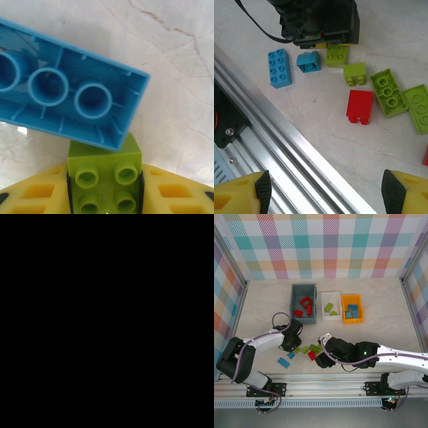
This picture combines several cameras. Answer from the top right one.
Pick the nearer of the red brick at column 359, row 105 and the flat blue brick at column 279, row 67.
red brick
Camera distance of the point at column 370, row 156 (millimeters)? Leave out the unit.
272
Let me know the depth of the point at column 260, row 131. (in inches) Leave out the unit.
13.1
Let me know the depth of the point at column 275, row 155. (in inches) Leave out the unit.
12.4
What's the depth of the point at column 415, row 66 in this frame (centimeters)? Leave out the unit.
28.6
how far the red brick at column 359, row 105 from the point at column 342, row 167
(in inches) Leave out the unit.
3.7
